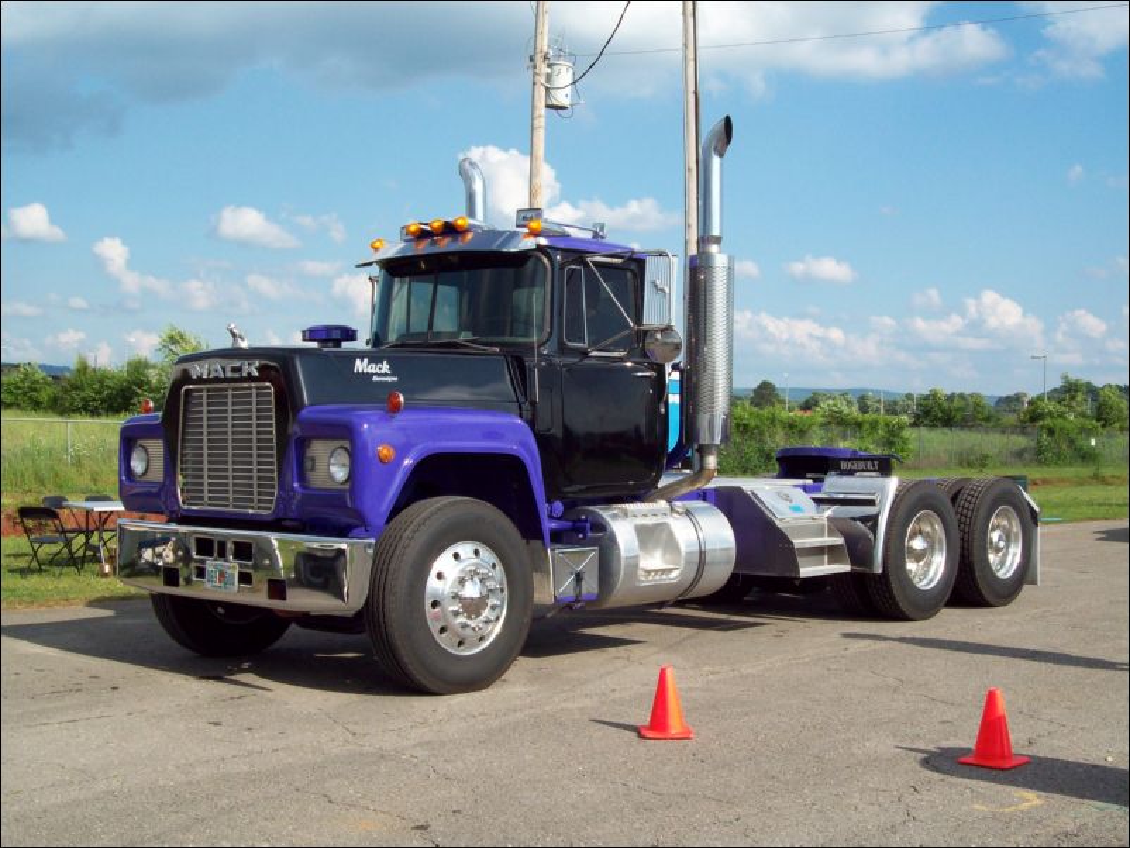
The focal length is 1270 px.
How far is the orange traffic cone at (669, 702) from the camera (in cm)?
636.3
